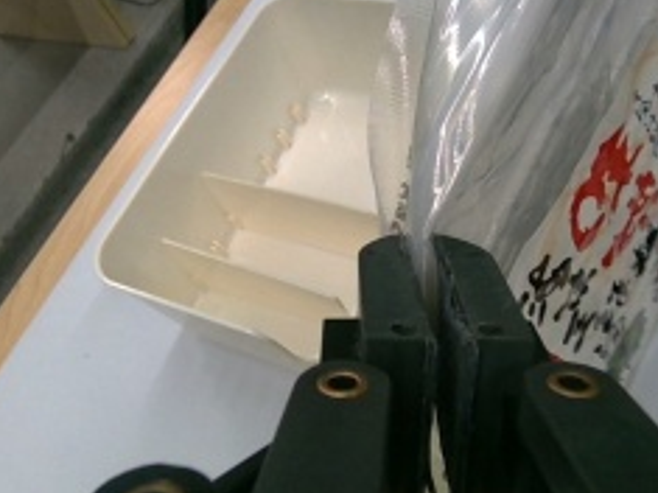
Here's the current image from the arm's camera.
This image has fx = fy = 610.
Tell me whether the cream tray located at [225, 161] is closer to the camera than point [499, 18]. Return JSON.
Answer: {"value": false}
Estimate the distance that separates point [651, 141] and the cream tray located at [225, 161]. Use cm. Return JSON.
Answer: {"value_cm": 30.0}
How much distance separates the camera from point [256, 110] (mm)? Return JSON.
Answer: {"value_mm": 429}
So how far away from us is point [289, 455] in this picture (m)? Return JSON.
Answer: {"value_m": 0.060}
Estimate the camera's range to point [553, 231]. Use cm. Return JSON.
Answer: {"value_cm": 13.3}
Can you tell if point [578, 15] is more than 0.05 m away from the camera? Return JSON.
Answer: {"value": true}
